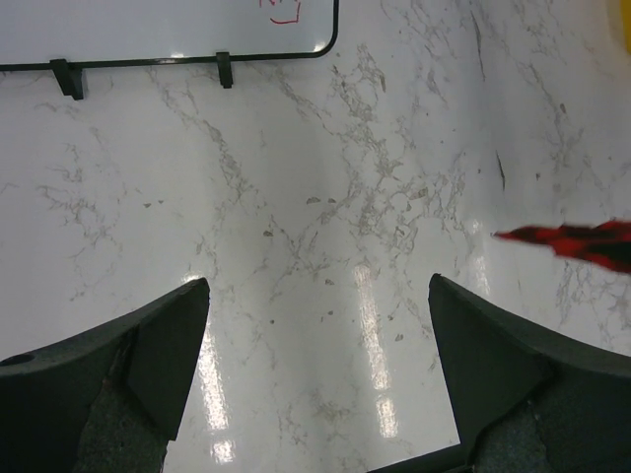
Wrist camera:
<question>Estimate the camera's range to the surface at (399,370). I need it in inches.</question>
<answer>17.3 inches.</answer>
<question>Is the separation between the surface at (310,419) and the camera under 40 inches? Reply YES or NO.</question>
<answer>YES.</answer>
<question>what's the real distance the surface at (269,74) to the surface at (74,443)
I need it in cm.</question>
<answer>41.5 centimetres.</answer>
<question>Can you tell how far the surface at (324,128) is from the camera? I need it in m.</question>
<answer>0.433 metres.</answer>
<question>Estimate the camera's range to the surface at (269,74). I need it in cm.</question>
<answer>42.3 centimetres.</answer>
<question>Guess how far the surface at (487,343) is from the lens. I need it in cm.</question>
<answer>9.7 centimetres.</answer>
